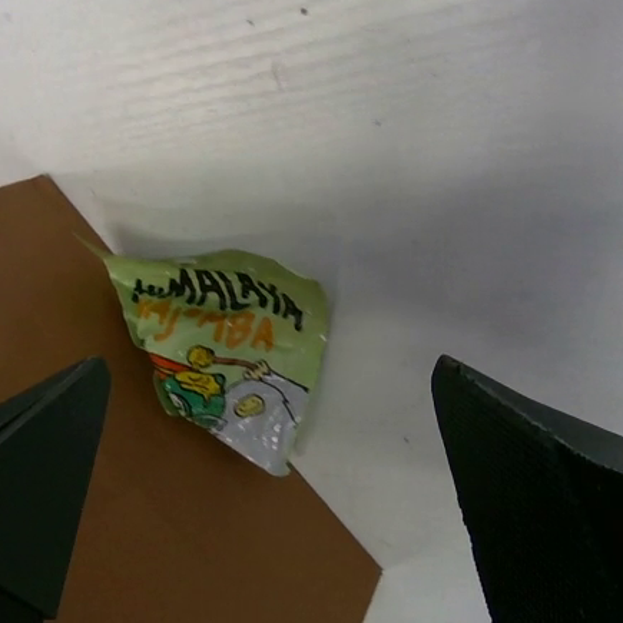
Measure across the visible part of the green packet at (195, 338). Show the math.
Real size ≈ 6.1 cm
Opposite edges: (171, 414), (224, 251)
Size in pixels = √((224 - 171)² + (414 - 251)²) = 171 px
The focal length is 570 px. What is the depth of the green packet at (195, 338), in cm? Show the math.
Distance = focal length × real size / size in pixels = 570 × 6.1 / 171 = 20.3 cm
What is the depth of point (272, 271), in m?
0.18
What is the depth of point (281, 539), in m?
0.21
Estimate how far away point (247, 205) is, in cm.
18.4
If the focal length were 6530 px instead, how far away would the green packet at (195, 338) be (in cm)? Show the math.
Distance = focal length × real size / size in pixels = 6530 × 6.1 / 171 = 232.9 cm
